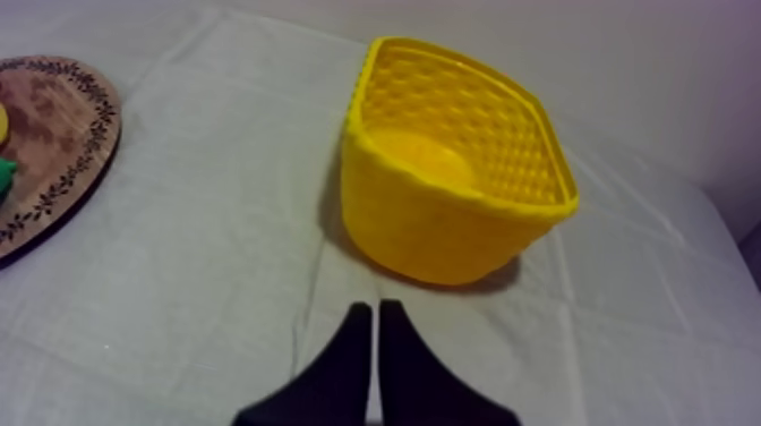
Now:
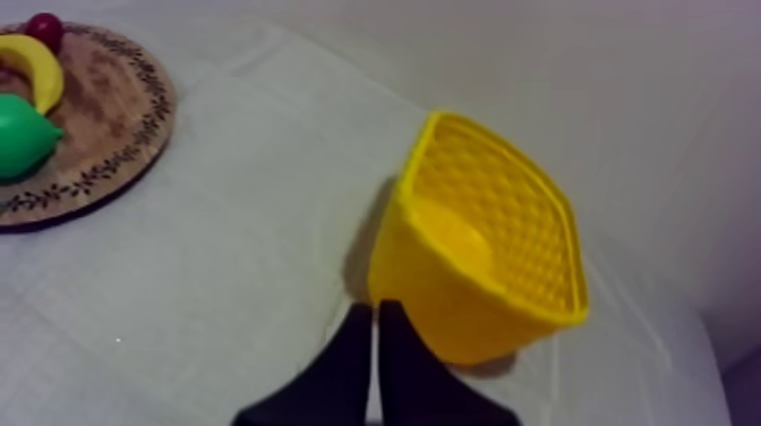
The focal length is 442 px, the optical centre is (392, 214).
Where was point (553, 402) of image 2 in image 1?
[570, 306]
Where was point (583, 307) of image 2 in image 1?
[574, 196]
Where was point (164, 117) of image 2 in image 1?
[111, 119]
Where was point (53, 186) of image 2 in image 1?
[16, 216]
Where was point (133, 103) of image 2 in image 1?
[78, 116]
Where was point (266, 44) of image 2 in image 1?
[200, 25]
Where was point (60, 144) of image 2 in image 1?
[16, 176]
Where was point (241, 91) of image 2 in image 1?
[183, 74]
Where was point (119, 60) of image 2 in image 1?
[58, 80]
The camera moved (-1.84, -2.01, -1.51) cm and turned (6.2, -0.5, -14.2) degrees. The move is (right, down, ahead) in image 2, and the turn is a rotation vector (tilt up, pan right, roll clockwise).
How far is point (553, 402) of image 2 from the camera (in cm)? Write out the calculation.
Same point in image 1: (570, 306)
Lens distortion: too large to triangulate
Depth by eye ≈ 38.2 cm
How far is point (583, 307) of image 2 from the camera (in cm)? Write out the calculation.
Same point in image 1: (574, 196)
Lens distortion: too large to triangulate
Depth by eye ≈ 31.9 cm
